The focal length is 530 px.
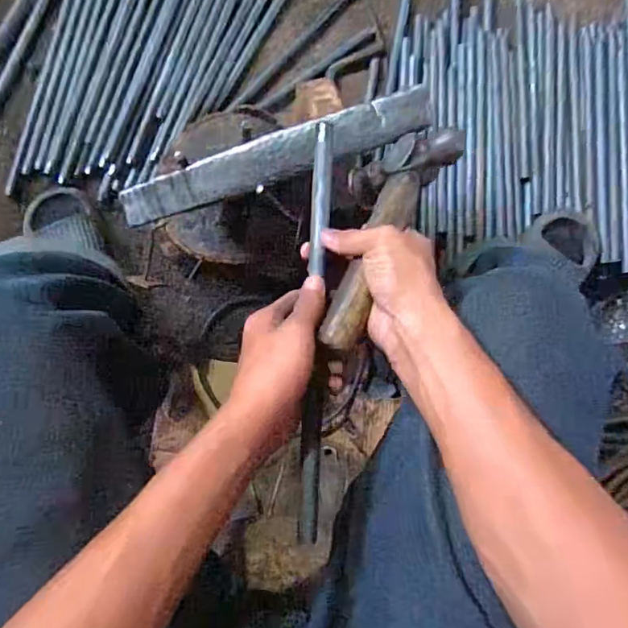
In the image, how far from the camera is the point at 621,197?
2.552 feet

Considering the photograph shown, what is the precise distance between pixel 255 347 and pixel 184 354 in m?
0.472

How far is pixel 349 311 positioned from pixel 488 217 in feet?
1.658

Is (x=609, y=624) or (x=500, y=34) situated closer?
(x=609, y=624)

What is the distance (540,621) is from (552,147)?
27.74 inches

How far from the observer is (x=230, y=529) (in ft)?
2.051

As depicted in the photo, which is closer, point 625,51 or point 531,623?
point 531,623

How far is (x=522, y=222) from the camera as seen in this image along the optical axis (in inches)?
31.42

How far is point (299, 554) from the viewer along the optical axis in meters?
0.573

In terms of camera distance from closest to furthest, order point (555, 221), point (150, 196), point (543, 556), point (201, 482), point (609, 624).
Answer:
point (609, 624), point (543, 556), point (201, 482), point (150, 196), point (555, 221)

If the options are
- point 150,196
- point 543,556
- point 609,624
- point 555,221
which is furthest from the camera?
point 555,221

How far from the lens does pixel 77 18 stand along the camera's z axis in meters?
0.798

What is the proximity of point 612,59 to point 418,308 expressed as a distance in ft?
2.260

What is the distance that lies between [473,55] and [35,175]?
27.38 inches

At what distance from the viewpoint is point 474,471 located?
0.323 meters

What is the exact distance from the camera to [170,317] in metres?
0.808

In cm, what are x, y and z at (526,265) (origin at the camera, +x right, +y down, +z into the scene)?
(31.6, -7.2, 79.2)

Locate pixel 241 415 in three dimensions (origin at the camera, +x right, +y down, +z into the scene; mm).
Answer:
(-47, 67, 348)

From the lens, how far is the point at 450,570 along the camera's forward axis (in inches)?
15.69

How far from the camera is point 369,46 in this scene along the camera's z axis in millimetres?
853

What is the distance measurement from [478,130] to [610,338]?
0.391 meters

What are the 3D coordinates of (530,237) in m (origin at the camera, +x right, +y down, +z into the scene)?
(0.321, -0.113, 0.788)
